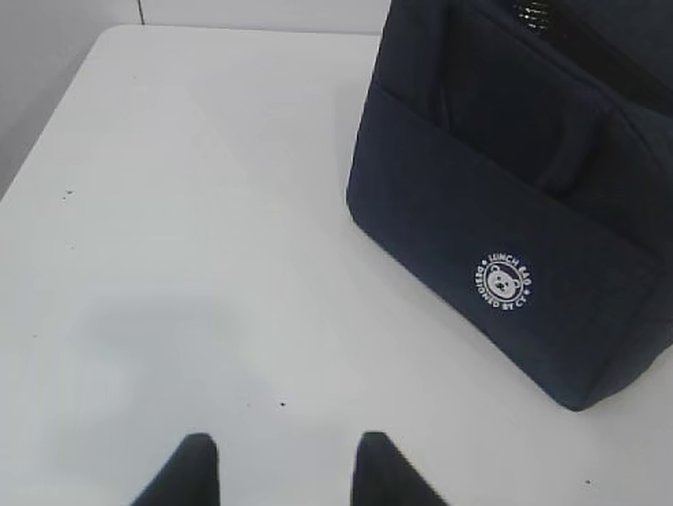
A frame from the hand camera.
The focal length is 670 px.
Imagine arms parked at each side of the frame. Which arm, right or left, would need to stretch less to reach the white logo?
right

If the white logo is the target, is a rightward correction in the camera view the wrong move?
no

